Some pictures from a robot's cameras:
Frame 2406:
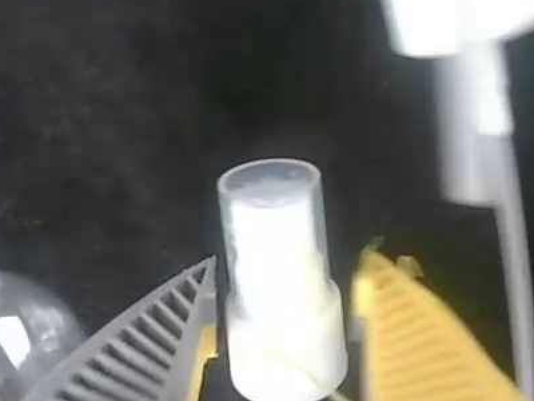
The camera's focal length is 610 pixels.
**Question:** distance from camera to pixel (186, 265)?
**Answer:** Around 0.122 m.

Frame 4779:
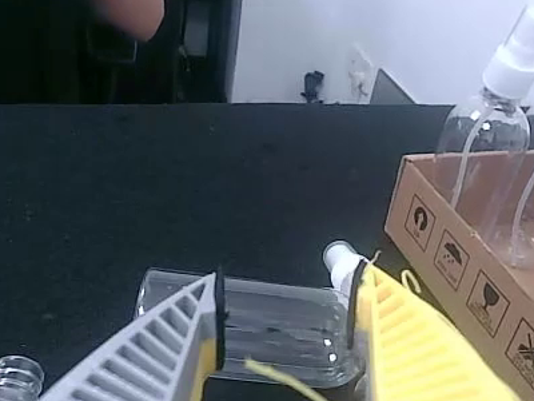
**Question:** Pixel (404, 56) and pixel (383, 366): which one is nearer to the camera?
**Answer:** Pixel (383, 366) is closest.

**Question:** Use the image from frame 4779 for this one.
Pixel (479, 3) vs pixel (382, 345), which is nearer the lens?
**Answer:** Pixel (382, 345) is nearer.

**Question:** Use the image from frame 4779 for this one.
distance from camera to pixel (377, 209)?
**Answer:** Estimated at 0.379 m.

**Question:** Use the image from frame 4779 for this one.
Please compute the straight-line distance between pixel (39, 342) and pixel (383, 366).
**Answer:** My estimate is 0.206 m.

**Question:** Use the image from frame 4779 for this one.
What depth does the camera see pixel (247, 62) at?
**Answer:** About 1.716 m.

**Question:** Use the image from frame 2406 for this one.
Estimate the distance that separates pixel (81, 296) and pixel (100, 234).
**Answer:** They're about 0.016 m apart.

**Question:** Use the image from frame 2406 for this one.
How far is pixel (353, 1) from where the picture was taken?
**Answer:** Depth: 0.101 m.

